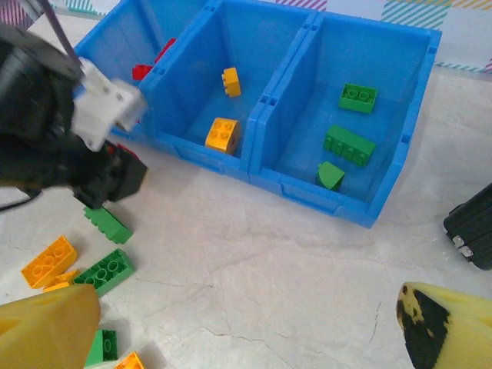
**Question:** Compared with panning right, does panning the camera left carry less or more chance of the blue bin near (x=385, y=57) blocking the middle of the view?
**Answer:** less

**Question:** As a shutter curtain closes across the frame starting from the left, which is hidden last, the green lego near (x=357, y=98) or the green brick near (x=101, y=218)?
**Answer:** the green lego

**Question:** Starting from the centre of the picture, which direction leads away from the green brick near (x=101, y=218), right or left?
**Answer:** right

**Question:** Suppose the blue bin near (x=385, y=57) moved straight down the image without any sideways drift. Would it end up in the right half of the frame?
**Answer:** yes

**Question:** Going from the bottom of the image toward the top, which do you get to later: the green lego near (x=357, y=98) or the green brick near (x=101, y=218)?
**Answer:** the green lego

